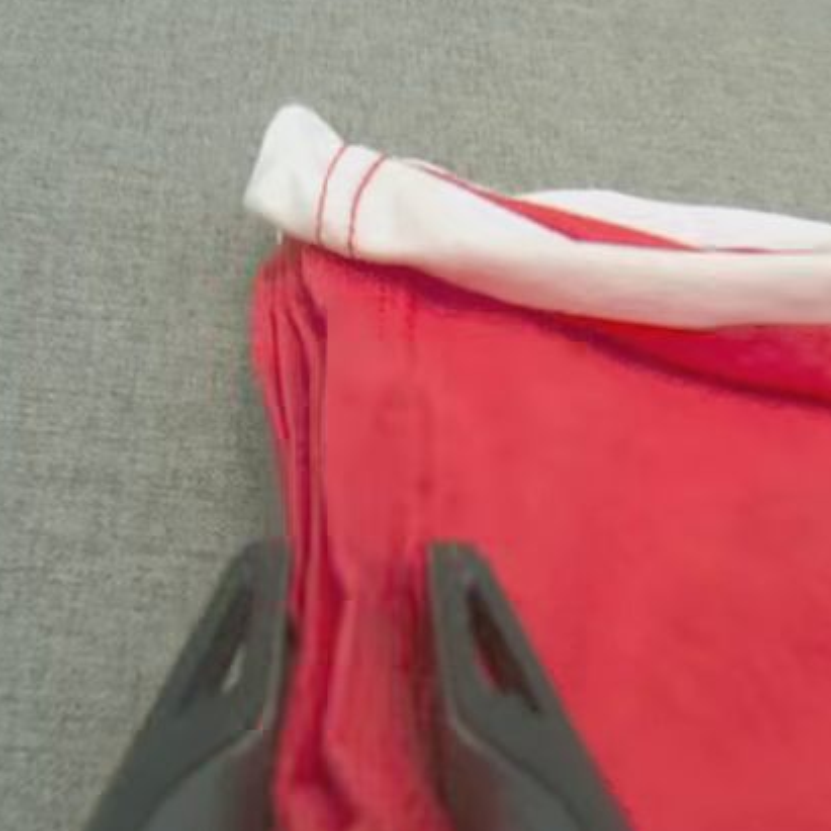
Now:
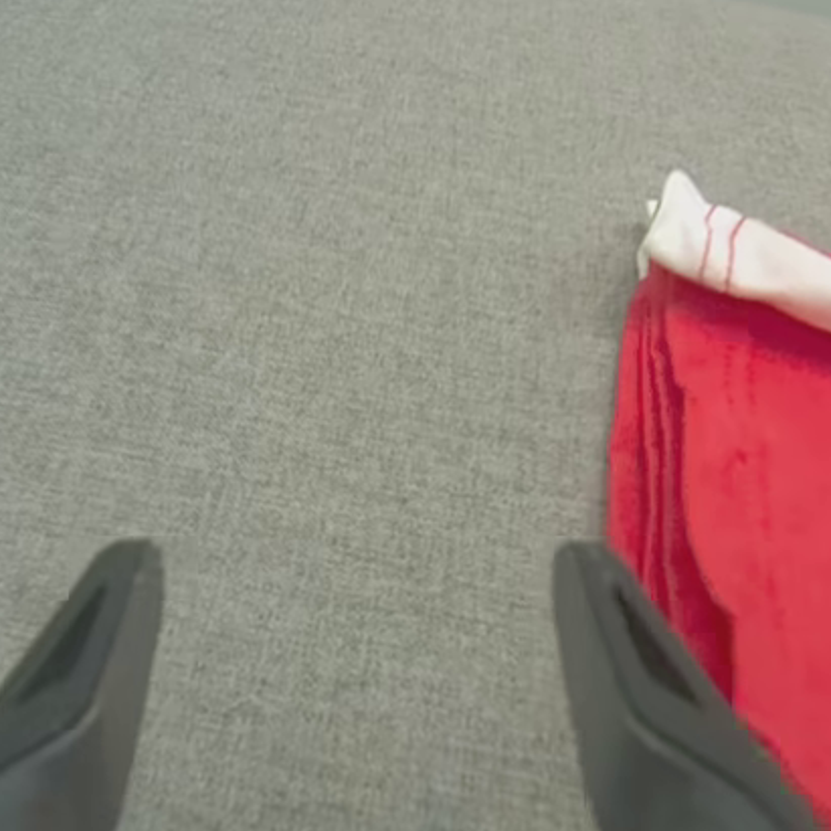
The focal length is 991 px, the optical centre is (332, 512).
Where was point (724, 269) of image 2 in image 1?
[345, 230]
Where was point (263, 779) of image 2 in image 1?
out of view
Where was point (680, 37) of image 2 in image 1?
out of view
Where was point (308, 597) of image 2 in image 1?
out of view
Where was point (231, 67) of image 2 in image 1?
out of view
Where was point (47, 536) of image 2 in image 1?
out of view
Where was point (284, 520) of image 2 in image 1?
out of view
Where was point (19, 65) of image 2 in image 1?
out of view
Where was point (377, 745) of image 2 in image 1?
out of view
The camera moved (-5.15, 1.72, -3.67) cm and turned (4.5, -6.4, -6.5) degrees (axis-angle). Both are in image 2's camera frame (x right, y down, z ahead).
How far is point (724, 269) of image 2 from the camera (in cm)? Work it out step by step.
Match in image 1: (345, 230)
Lens distortion: small
Without the rotation = (345, 230) rotated by (-4.5, 6.4, 6.5) degrees = (482, 320)
Shift in x = 482 - 724 = -242 px
Pixels from centre = 482 - 332 = 150 px
Depth = (focal length * move right - pixels from centre * move ahead) / shift = (991 * (-5.15) - 150 * (-3.67)) / (-242) = (-5103.65 - (-550.5)) / (-242) = -4553.15 / (-242) = 18.8 cm
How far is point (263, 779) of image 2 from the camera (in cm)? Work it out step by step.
Match in image 1: out of view, so can't triangulate
Depth by eye ~ 13.8 cm
